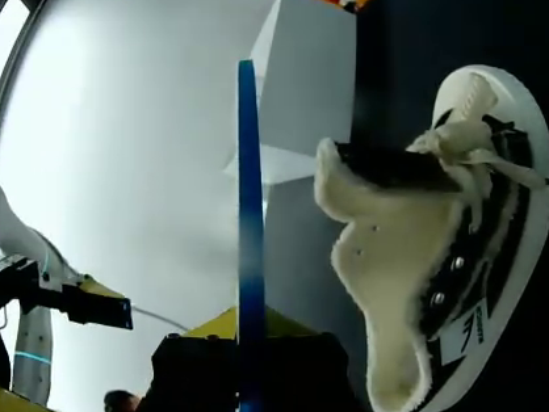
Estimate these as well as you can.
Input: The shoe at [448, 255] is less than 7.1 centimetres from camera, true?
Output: No.
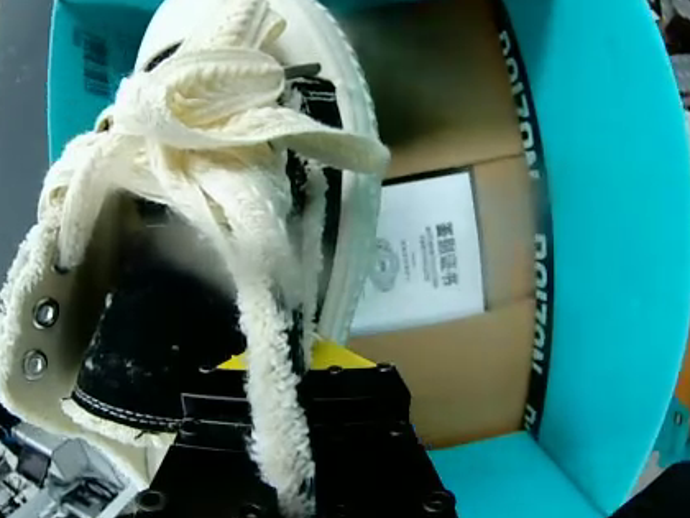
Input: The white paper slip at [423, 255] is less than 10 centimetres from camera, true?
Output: No.
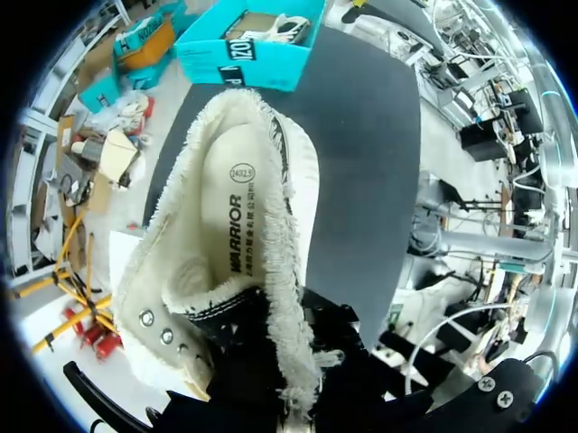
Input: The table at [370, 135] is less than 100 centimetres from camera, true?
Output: Yes.
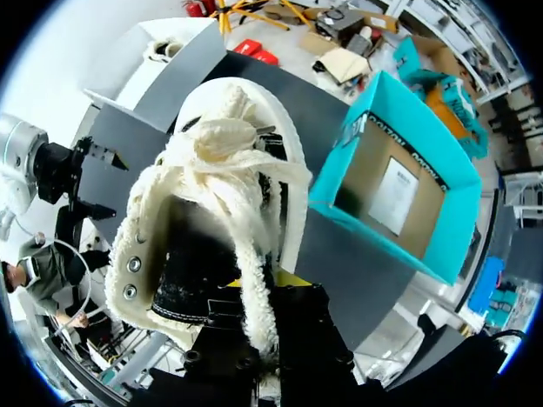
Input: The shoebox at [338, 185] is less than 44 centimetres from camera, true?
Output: Yes.
